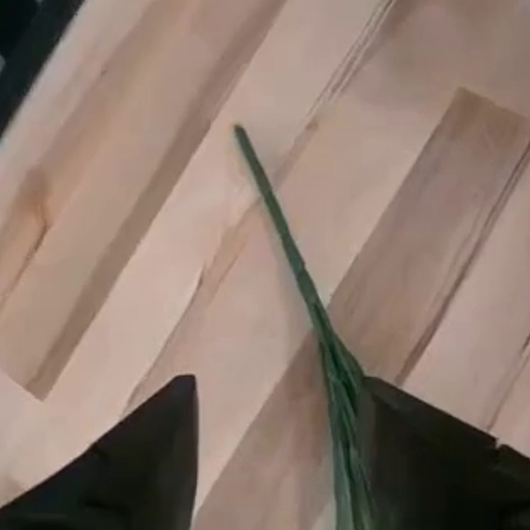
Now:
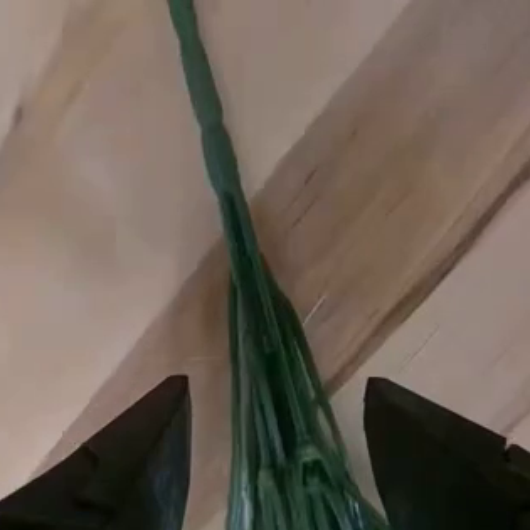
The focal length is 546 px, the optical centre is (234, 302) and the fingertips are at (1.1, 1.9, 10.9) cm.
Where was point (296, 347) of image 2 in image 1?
[352, 379]
